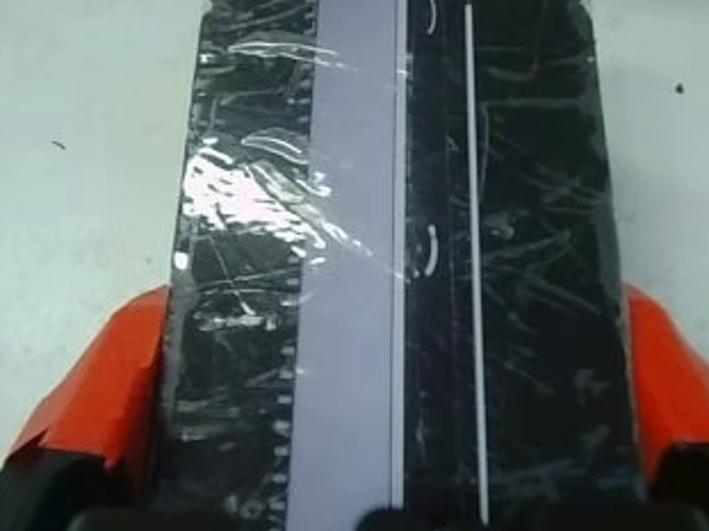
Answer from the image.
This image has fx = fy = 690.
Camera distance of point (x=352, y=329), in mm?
97 mm
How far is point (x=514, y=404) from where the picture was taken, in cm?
9.0 cm
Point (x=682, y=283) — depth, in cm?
13.0 cm
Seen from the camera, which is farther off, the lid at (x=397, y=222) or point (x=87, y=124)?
Point (x=87, y=124)
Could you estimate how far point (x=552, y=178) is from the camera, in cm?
10.4 cm
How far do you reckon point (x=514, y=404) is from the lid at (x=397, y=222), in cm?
3.2 cm
